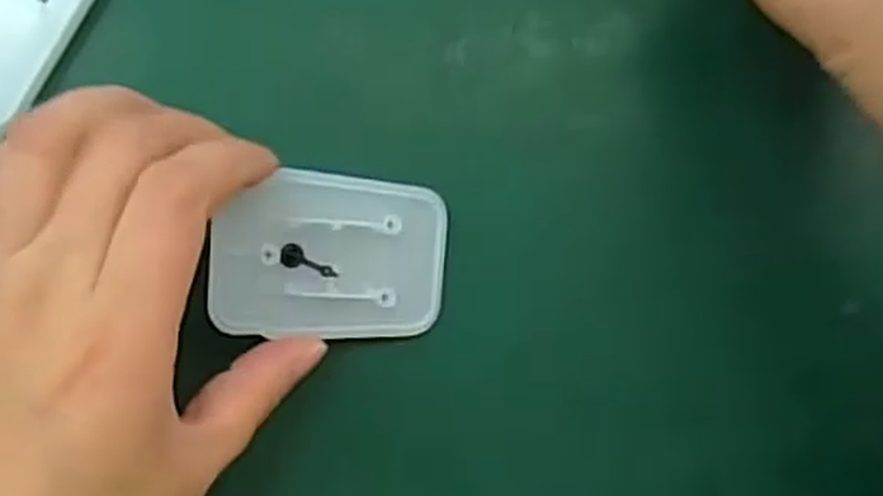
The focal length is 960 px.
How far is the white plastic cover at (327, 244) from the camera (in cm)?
26.7
